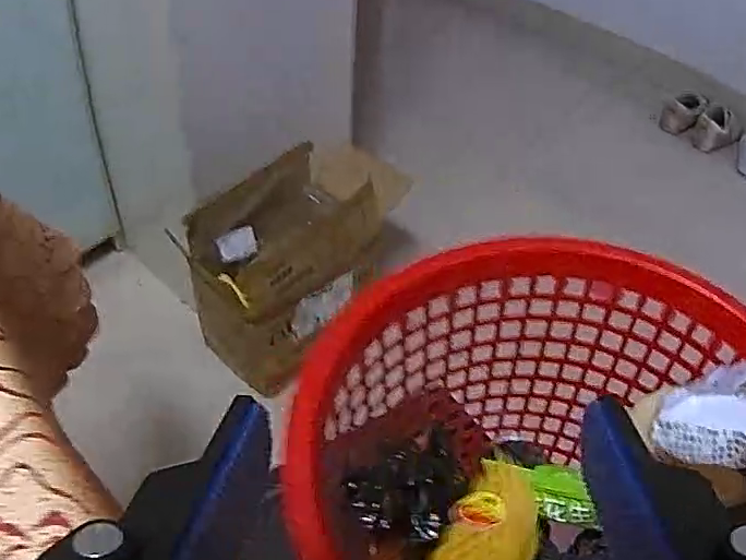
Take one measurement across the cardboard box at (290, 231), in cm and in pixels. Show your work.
Physical span ≈ 37.9 cm
Edge pixels: (204, 339), (357, 148)
Apparent span = √((357 - 204)² + (339 - 148)²) = 245 px
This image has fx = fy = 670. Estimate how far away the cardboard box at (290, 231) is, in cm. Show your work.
Distance from the camera = focal length × physical span / apparent span = 670 × 37.9 / 245 = 103.6 cm
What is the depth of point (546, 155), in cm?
151.2
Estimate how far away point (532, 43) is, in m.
1.941
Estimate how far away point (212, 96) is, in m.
0.827
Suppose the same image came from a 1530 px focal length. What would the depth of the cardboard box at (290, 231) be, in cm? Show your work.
Distance from the camera = focal length × physical span / apparent span = 1530 × 37.9 / 245 = 236.7 cm
